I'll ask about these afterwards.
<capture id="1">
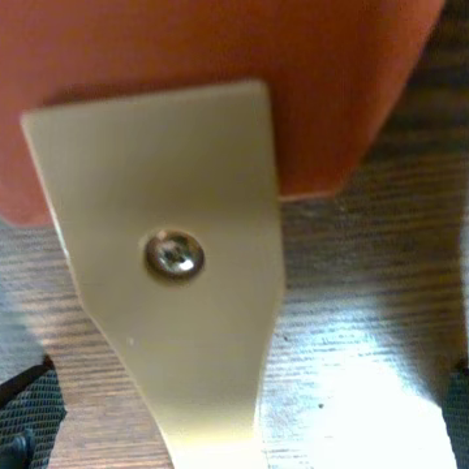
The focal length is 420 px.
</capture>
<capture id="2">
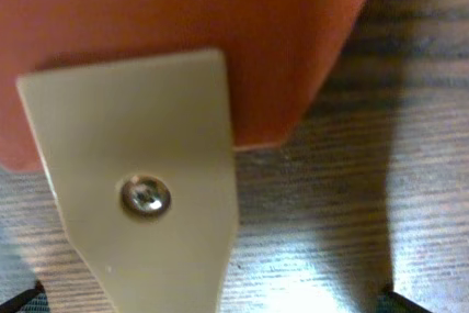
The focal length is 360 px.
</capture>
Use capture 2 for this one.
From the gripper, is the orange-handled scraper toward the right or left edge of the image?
Left.
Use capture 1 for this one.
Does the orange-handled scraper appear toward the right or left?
Left.
